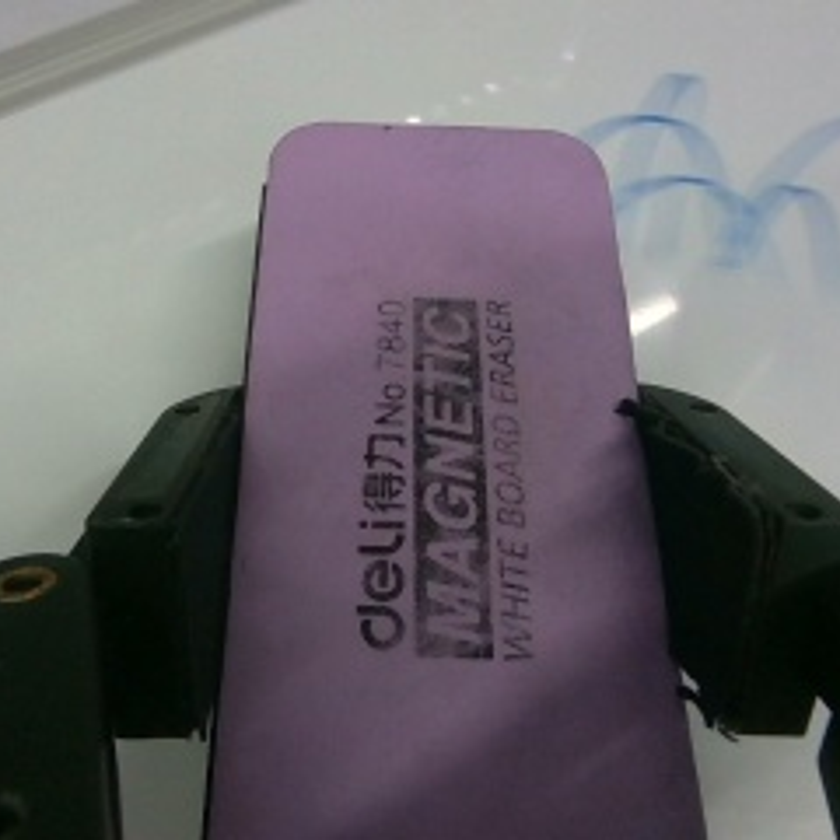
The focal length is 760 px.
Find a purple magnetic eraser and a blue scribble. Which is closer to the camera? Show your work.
Purple magnetic eraser: pixel (449, 701), depth ≈ 7.4 cm
Blue scribble: pixel (747, 208), depth ≈ 14.2 cm
Compare the depths: 7.4 < 14.2
Closer to the camera: purple magnetic eraser
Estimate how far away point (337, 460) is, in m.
0.083
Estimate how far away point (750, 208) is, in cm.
14.2
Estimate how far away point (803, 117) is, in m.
0.151
